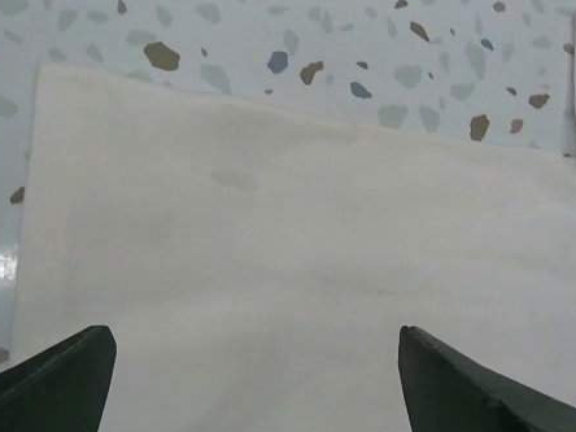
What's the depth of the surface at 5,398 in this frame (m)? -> I'd say 0.087 m.
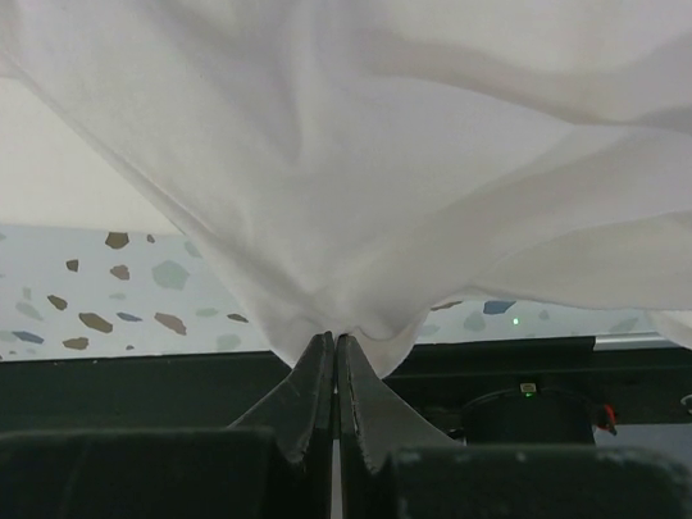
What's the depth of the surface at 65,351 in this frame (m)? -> I'd say 0.280 m.
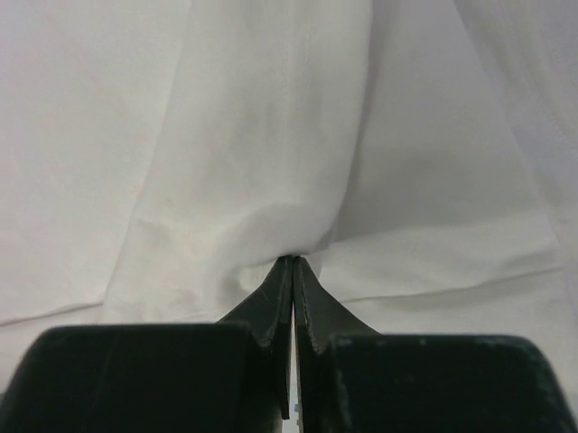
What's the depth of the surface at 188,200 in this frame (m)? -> I'd say 0.161 m.
